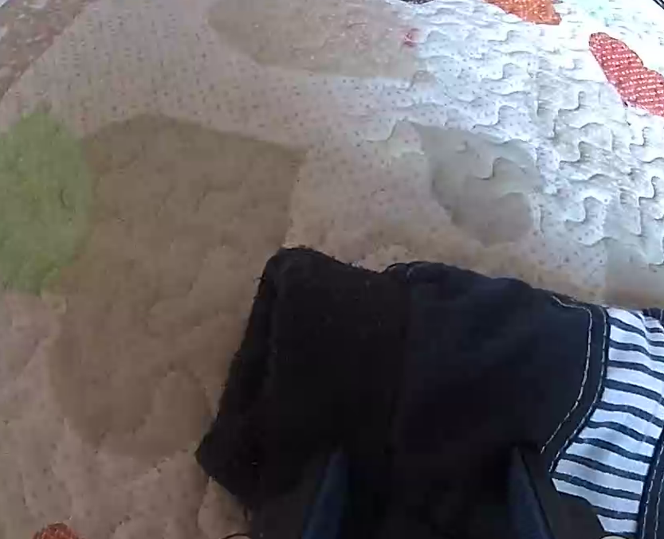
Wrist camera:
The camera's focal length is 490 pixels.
What depth does the camera see point <504, 30> at? Answer: around 27.5 centimetres
Need depth of point <582, 244> from the camera. Answer: around 18.5 centimetres
Depth ordering question: point <157, 196> in front of point <66, 449> relative to the camera? (yes/no) Answer: no
I want to know how far point <504, 30> is from point <582, 244>. Answer: around 17.1 centimetres
Which is farther out, point <293, 283> or point <534, 474>? Answer: point <293, 283>
What's the depth to point <621, 5>? Answer: around 35.6 centimetres
how far apart point <157, 196> and point <66, 449> Answer: around 9.1 centimetres
Measure point <293, 283> to point <534, 474>, straight line. Answer: around 7.4 centimetres
